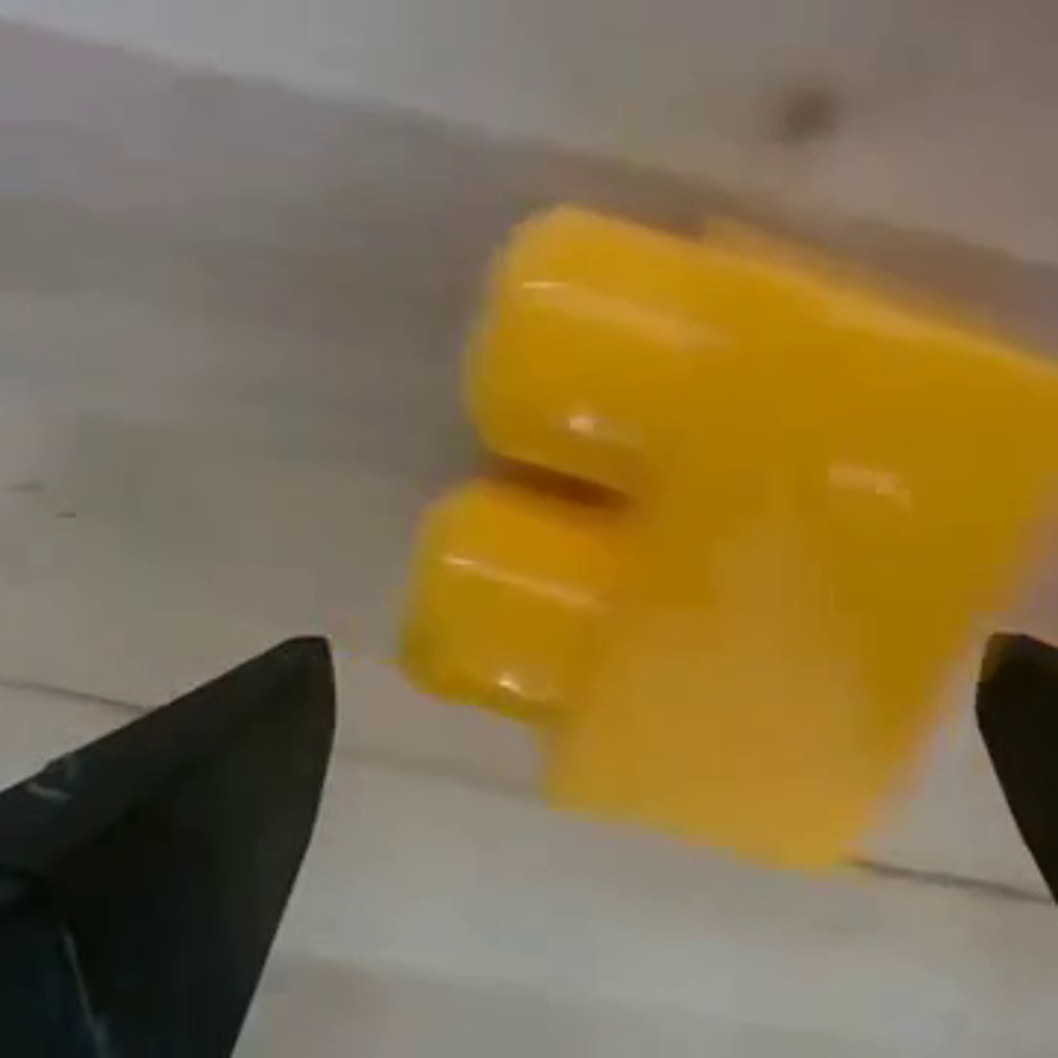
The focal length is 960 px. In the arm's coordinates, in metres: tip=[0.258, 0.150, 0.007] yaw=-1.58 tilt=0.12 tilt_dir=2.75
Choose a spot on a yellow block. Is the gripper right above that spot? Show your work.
Yellow block: pixel (756, 612)
Where the gripper would land: (682, 685)
Offset right in the picture ≈ 0.006 m
Offset up in the picture ≈ 0.013 m
Picture right, in the arm's axes = (cos(yaw), sin(yaw)) = (cos(-1.58), sin(-1.58)) = (-0.009, -1.000)
Picture up, in the arm's axes = (-sin(yaw), cos(yaw)) = (1.000, -0.009)
Move = offset right × picture right + offset up × picture up = 0.006 × (-0.009, -1.000) + 0.013 × (1.000, -0.009) = (0.013, -0.006) m
Target = tip + move = (0.258, 0.150) + (0.013, -0.006) = (0.271, 0.144) m
Distance to move = √(0.013² + (-0.006)²) = 0.014 m
Lined up (within 0.02 m)? 0.014 < 0.02, so yes
